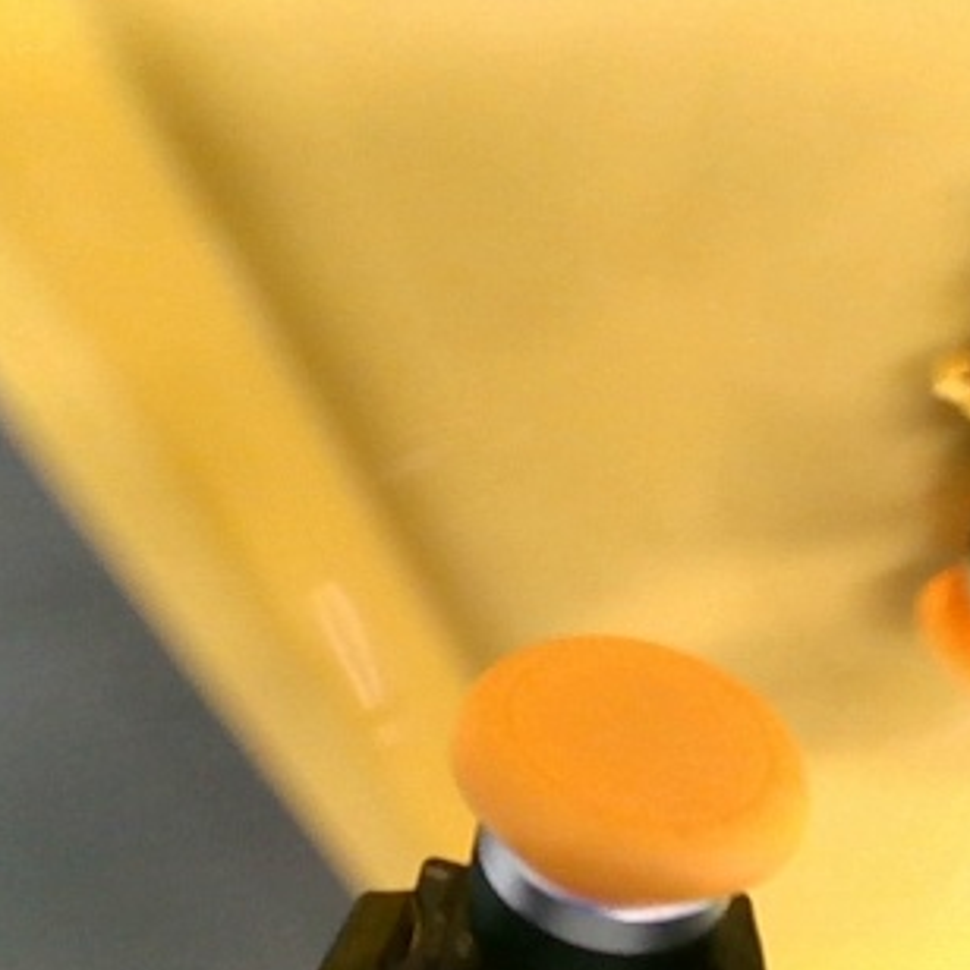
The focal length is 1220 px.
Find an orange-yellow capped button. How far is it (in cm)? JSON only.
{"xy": [628, 776], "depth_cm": 12.8}
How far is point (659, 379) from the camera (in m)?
0.185
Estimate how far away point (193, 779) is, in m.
0.253
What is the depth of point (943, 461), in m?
0.191
